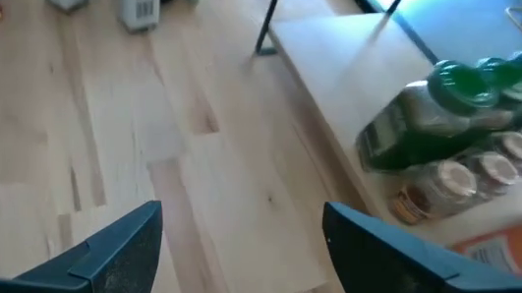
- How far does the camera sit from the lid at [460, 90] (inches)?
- 9.0 inches.
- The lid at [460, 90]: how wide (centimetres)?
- 4.9 centimetres.
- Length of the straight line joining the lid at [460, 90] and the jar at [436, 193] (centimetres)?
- 7.8 centimetres.
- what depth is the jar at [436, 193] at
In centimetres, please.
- 24.6 centimetres.
